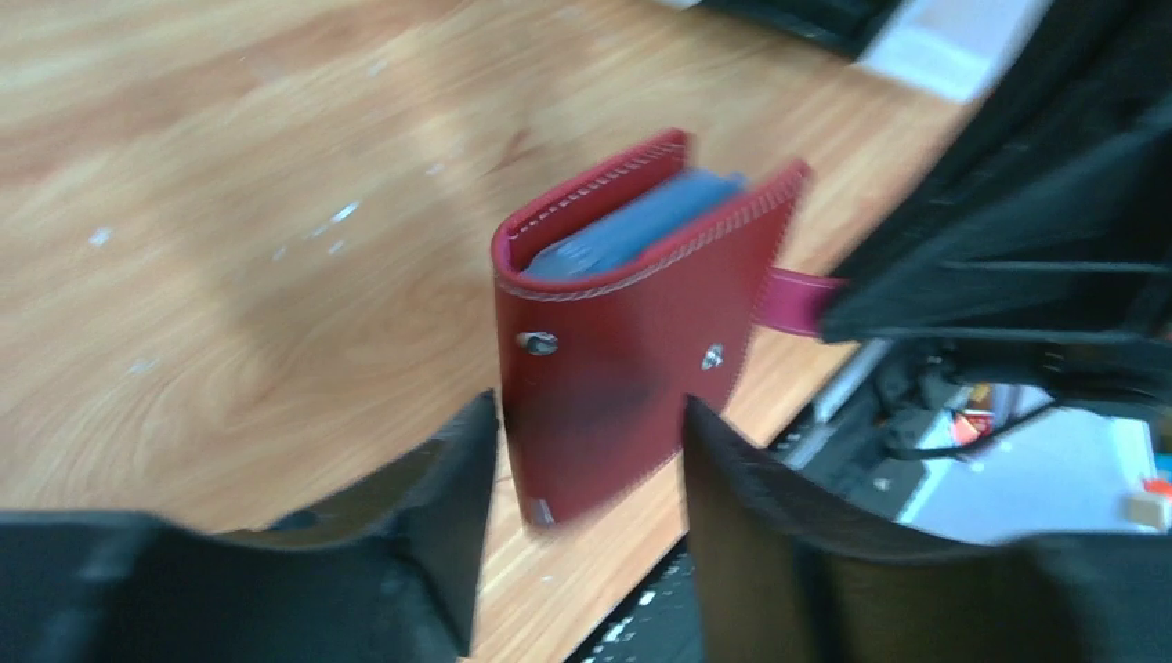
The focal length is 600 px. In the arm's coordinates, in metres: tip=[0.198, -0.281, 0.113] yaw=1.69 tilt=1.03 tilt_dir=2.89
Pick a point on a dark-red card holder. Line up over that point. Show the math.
Dark-red card holder: pixel (624, 339)
Spot straight below the gripper: (591, 407)
Offset right in the image ≈ -0.008 m (measured in the arm's xy plane; from this camera angle, the point appears right of the landing spot)
Offset up in the image ≈ 0.017 m
Image right, in the arm's axes = (cos(yaw), sin(yaw)) = (cos(1.69), sin(1.69)) = (-0.119, 0.993)
Image up, in the arm's axes = (-sin(yaw), cos(yaw)) = (-0.993, -0.119)
Move = offset right × image right + offset up × image up = -0.008 × (-0.119, 0.993) + 0.017 × (-0.993, -0.119) = (-0.016, -0.010) m
New position = tip + move = (0.198, -0.281) + (-0.016, -0.010) = (0.182, -0.291) m
Length of the move = √((-0.016)² + (-0.010)²) = 0.019 m
Lined up to begin with (within 0.02 m)? 0.019 < 0.02, so yes
